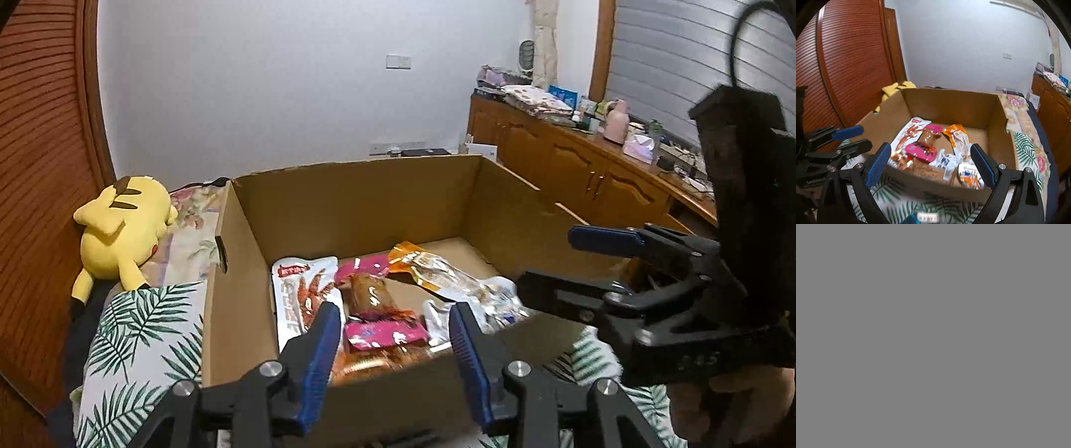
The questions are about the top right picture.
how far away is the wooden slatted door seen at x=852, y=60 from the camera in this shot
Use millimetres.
587 mm
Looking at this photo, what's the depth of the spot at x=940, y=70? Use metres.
1.839 m
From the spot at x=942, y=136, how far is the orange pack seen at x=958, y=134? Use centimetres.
5.2 cm
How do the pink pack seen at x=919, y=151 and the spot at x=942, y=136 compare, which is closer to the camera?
the pink pack seen at x=919, y=151
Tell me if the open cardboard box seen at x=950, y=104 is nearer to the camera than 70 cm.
yes
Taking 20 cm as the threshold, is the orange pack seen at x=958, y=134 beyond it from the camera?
yes
